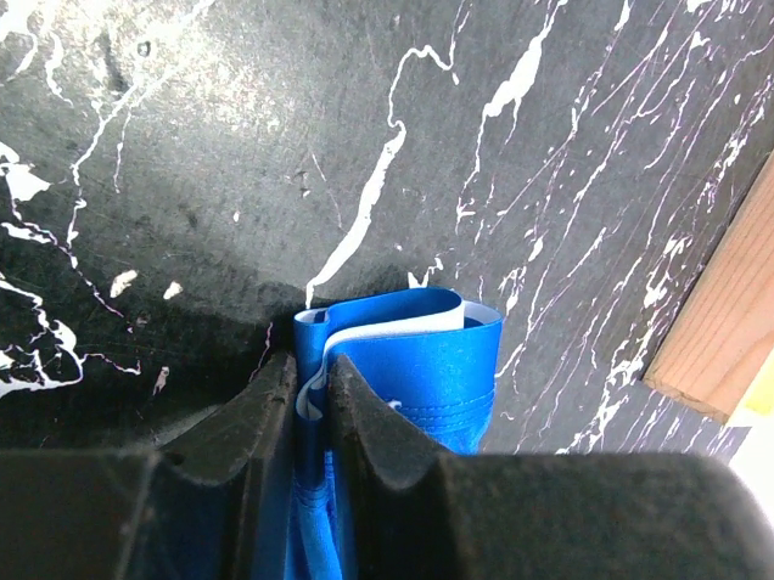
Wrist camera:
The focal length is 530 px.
What's the horizontal offset of the fabric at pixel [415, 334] from the tool tip in this view?
Right by 3.0 centimetres.
